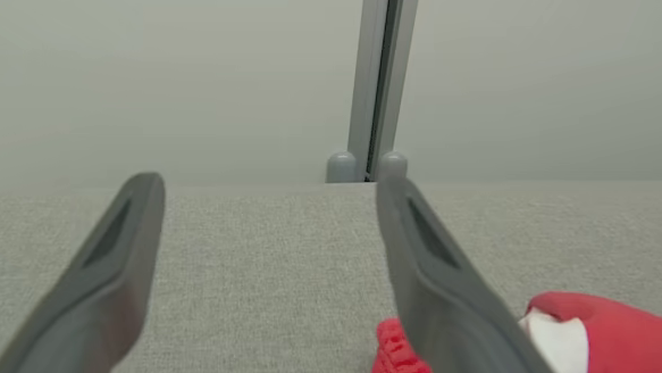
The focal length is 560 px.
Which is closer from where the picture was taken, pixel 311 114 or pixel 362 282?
pixel 362 282

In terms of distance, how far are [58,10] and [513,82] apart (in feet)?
1.857

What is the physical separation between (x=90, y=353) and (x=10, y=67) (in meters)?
0.684

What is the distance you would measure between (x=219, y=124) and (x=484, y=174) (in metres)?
0.372

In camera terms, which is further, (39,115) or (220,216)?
(39,115)

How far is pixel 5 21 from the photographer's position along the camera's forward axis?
0.602 meters

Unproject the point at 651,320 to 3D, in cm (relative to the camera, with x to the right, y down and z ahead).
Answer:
(12.3, 5.1, 22.7)

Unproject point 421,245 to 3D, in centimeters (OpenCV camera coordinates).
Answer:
(1.4, 0.9, 8.8)

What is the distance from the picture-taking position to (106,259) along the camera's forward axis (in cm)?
7.9

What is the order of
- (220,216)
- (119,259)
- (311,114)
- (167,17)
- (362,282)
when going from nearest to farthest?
(119,259)
(362,282)
(220,216)
(167,17)
(311,114)

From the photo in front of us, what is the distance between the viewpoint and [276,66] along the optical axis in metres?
0.676

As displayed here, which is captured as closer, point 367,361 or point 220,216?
point 367,361

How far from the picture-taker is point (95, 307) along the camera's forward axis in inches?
2.84

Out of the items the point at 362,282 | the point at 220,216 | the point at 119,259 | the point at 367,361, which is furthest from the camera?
the point at 220,216

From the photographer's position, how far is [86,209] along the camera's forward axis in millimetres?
390

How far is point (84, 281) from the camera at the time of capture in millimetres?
75

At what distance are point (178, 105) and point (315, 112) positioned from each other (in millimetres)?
174

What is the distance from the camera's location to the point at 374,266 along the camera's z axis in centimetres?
34.0

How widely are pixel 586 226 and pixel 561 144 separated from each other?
0.423 metres

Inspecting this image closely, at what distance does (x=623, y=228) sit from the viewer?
0.401m

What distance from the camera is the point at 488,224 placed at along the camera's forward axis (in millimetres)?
394

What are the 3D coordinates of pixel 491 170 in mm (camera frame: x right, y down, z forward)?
(219, -23, 793)

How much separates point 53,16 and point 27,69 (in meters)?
0.077
